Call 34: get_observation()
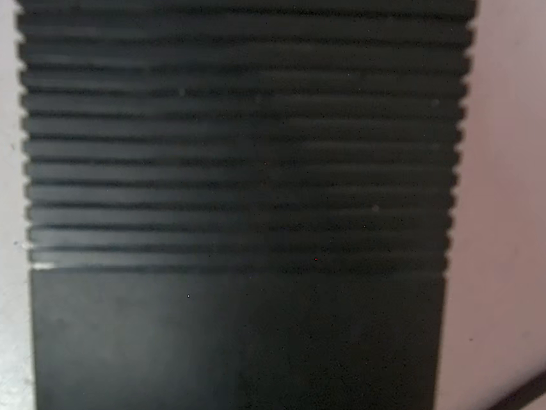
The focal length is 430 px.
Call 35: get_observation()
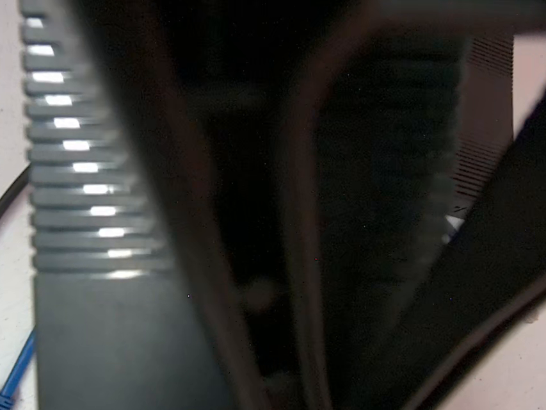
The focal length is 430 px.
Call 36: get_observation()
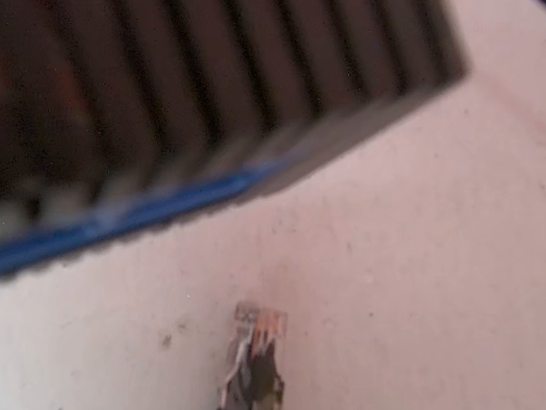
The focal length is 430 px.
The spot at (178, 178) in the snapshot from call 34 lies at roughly 0.062 meters from the camera.
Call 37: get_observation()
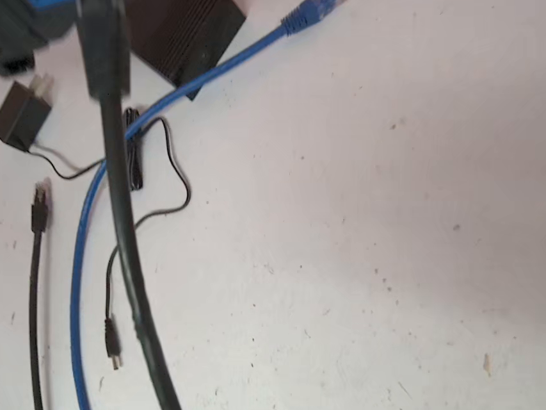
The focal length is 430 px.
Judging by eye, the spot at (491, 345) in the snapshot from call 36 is 0.100 meters from the camera.
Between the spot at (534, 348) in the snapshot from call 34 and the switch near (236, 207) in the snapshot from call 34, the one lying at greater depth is the spot at (534, 348) in the snapshot from call 34.
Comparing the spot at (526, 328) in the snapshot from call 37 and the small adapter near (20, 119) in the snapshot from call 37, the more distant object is the small adapter near (20, 119) in the snapshot from call 37.
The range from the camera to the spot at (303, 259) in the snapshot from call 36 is 0.103 meters.
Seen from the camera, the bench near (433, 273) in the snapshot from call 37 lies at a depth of 0.227 meters.
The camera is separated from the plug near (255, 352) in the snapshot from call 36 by 0.093 meters.
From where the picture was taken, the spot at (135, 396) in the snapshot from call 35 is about 0.062 meters away.
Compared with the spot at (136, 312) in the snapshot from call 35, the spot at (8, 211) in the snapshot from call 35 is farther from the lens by 0.155 meters.
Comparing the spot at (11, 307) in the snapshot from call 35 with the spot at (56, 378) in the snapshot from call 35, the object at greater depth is the spot at (11, 307) in the snapshot from call 35.
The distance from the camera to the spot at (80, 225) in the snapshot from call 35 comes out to 0.061 meters.
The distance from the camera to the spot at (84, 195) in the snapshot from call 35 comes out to 0.061 meters.
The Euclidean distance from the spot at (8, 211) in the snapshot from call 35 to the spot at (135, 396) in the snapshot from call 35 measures 0.198 meters.
